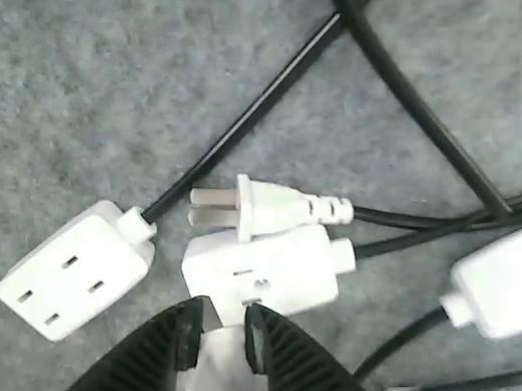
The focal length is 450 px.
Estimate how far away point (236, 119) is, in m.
0.15
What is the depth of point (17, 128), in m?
0.15
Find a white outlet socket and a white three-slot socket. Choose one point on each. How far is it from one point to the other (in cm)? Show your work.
White outlet socket: pixel (262, 272), depth ≈ 15.1 cm
White three-slot socket: pixel (75, 265), depth ≈ 14.9 cm
Gap across the image ≈ 6.1 cm
Depth gap = 15.1 − 14.9 = 0.2 cm
Distance = √(gap across the image² + depth gap²) = √(6.1² + 0.2²) = 6.1 cm
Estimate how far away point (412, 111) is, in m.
0.14
